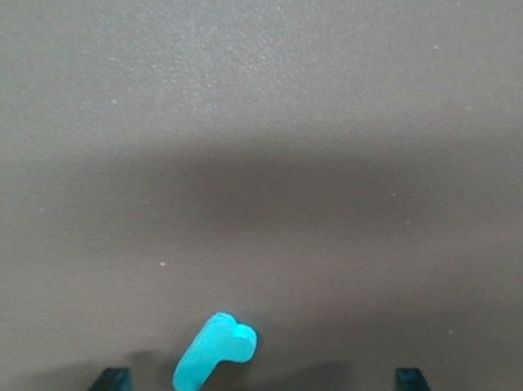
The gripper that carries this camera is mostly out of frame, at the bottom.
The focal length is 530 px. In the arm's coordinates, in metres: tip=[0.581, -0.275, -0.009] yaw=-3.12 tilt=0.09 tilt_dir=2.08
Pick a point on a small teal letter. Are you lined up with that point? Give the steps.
Small teal letter: at (213, 352)
Spot straight below the gripper: (263, 385)
Offset right in the picture ≈ -0.015 m
Offset up in the picture ≈ 0.015 m
Picture right, in the arm's axes = (cos(yaw), sin(yaw)) = (cos(-3.12), sin(-3.12)) = (-1.000, -0.022)
Picture up, in the arm's axes = (-sin(yaw), cos(yaw)) = (0.022, -1.000)
Move = offset right * picture right + offset up * picture up = -0.015 * (-1.000, -0.022) + 0.015 * (0.022, -1.000) = (0.015, -0.015) m
Target = tip + move = (0.581, -0.275) + (0.015, -0.015) = (0.596, -0.290) m
Distance to move = sqrt(0.015^2 + (-0.015)^2) = 0.021 m
Lined up (within 0.02 m)? 0.021 >= 0.02, so no
